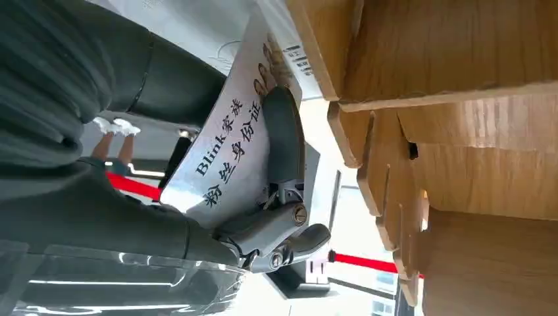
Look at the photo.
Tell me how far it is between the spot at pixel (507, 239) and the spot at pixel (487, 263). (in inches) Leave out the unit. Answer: 0.6
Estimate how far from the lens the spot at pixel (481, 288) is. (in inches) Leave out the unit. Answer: 5.5
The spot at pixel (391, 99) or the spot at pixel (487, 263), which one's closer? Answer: spot at pixel (391, 99)
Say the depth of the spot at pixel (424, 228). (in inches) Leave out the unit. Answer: 6.5
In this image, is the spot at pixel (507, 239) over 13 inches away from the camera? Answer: no
